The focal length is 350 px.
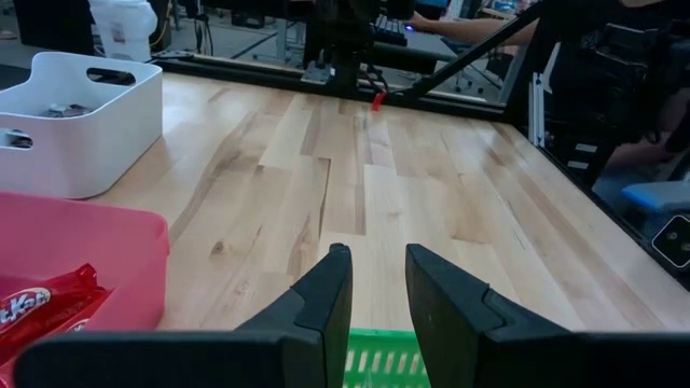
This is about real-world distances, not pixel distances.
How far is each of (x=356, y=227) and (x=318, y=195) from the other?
0.065 metres

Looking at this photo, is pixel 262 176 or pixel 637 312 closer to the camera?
pixel 637 312

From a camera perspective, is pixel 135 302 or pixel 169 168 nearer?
pixel 135 302

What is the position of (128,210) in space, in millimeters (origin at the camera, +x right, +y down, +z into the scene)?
(-134, 8, 212)

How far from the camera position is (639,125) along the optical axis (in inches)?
28.55

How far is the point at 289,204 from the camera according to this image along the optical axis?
36.4cm

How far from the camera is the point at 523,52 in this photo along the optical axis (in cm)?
66.7

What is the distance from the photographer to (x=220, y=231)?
31.2 centimetres

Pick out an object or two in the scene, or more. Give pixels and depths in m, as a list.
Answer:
- red-wrapped bar (40, 308): 0.207 m
- pink bin (108, 233): 0.221 m

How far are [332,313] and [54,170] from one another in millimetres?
342

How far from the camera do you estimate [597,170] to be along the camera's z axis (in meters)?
0.766

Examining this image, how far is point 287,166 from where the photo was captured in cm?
43.1

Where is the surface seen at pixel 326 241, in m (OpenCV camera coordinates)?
(-0.020, 0.041, 0.322)

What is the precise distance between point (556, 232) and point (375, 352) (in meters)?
0.309

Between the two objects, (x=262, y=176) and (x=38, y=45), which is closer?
(x=262, y=176)

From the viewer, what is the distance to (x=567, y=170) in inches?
21.69

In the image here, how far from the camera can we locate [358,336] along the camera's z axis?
17.6 cm

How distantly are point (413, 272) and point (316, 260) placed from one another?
212mm
